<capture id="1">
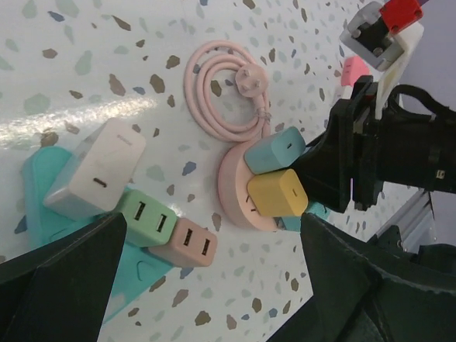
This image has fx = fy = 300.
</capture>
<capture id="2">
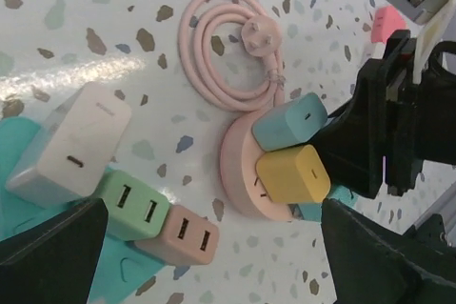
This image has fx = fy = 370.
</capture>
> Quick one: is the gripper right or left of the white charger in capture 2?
Right.
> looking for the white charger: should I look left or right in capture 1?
Left.
